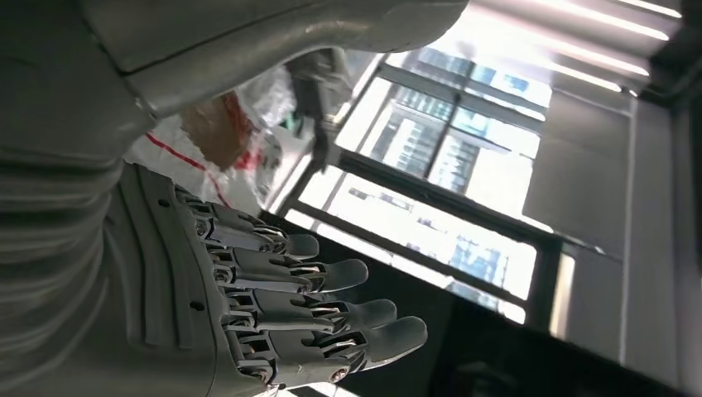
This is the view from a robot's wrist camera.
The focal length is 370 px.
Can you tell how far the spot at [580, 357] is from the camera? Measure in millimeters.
277 mm, roughly.
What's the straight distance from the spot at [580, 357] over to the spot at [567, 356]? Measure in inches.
Estimated: 0.4 in.
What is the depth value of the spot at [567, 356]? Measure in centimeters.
27.9 cm.
